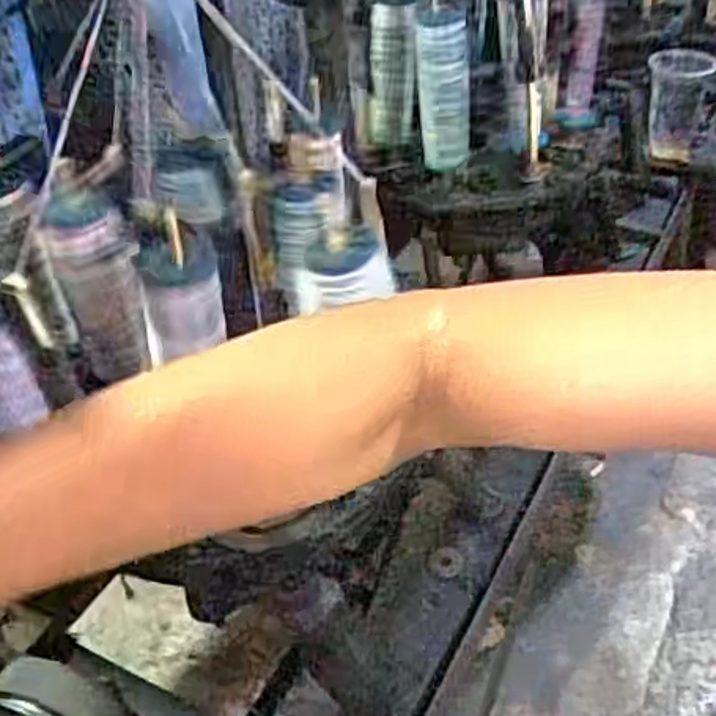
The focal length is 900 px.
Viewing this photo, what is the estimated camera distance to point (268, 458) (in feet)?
0.975

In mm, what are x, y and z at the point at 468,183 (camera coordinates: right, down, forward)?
(107, -169, 873)

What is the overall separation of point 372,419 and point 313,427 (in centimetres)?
2.1

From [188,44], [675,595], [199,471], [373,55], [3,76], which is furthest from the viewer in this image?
[675,595]

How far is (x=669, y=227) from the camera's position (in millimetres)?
1162

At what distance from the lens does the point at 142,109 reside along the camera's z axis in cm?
56.7

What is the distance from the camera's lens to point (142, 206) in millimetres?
529

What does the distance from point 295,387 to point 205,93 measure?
34.7cm

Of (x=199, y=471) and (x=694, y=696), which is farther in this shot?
(x=694, y=696)

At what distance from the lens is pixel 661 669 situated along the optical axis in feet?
4.381

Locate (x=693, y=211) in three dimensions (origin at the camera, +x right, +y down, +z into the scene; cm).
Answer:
(45.1, -19.7, 120.3)

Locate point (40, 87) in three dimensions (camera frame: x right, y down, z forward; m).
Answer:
(-0.272, -0.232, 0.784)

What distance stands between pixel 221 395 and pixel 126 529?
50 millimetres

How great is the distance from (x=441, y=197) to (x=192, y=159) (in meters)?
0.340

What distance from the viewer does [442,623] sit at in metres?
0.774

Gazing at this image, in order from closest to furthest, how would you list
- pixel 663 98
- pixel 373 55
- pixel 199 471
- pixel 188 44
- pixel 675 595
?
1. pixel 199 471
2. pixel 188 44
3. pixel 373 55
4. pixel 663 98
5. pixel 675 595

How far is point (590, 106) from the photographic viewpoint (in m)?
0.972

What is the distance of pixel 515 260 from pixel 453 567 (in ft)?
1.076

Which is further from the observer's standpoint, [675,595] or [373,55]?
[675,595]

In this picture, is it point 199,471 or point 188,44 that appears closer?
point 199,471

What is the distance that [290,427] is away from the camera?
29.6 cm

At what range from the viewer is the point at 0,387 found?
1.664 ft

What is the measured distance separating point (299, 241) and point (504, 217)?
378mm
